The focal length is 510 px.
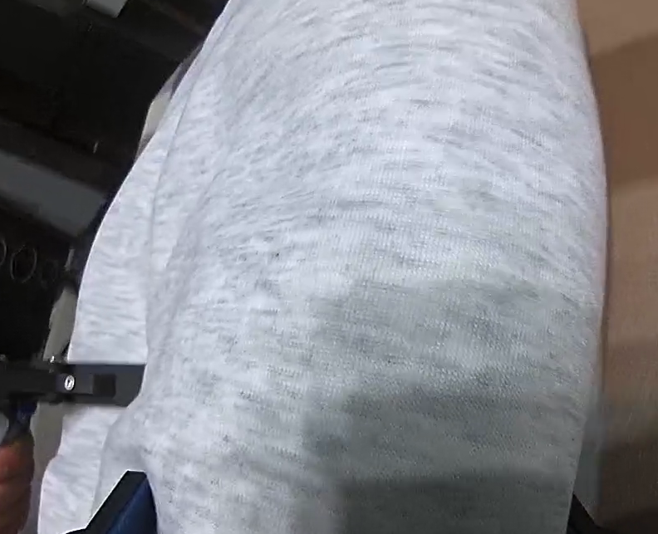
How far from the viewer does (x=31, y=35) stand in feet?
5.333

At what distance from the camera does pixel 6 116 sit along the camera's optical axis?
2.184 metres

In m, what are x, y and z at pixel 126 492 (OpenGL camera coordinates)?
(-0.043, -0.046, -0.096)

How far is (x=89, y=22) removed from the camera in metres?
1.599

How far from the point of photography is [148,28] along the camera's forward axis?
173.5 centimetres

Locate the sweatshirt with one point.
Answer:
(370, 227)

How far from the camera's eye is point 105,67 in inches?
71.61

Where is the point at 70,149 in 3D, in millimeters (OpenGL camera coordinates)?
(-1328, 641, -2405)

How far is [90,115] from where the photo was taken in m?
2.095

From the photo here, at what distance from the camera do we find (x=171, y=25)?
1.803 m

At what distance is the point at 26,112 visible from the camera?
2.157m
